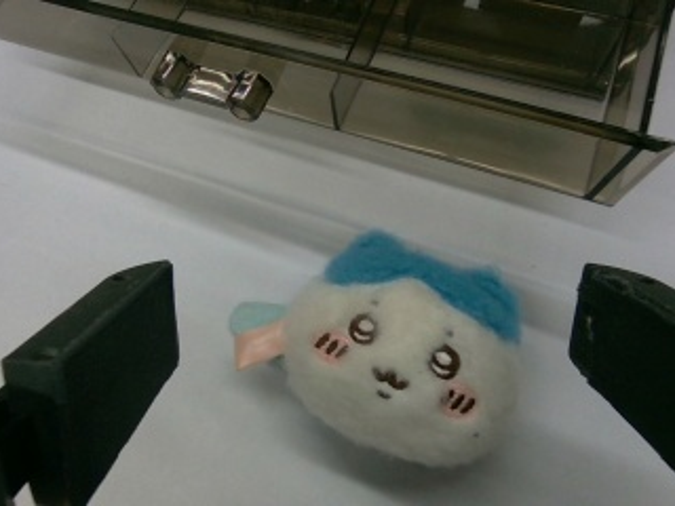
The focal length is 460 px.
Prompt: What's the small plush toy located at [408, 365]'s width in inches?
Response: I'd put it at 2.4 in.

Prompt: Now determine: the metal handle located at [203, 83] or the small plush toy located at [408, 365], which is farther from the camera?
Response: the metal handle

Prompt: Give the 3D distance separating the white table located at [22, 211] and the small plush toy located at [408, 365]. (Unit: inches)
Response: That's roughly 6.3 in.

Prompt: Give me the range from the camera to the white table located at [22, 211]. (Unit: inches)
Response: 6.9 in, roughly.

